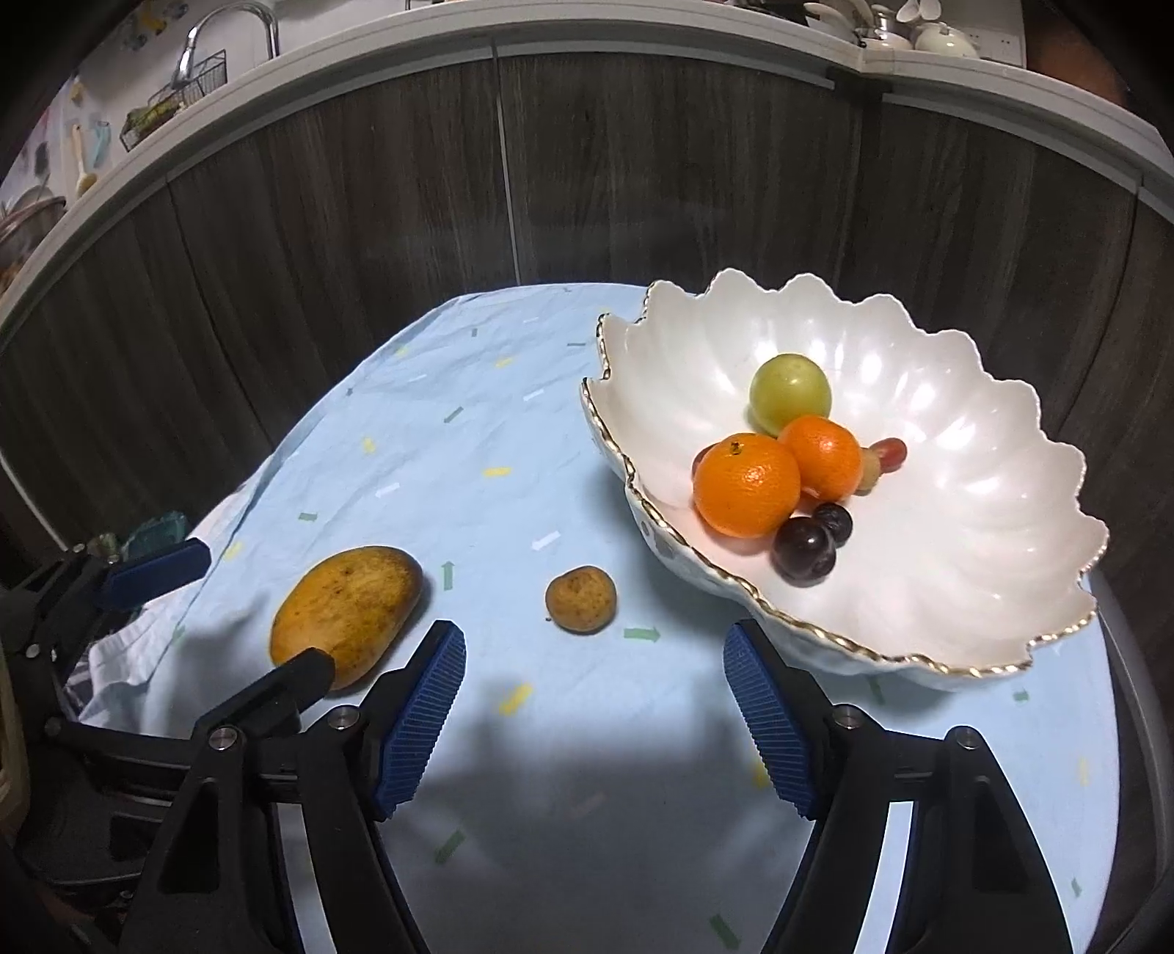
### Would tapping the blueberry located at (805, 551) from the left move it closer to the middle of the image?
No

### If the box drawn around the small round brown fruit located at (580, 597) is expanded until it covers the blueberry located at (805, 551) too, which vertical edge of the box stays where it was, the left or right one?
Left

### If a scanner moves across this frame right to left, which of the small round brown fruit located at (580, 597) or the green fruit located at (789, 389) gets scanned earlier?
The green fruit

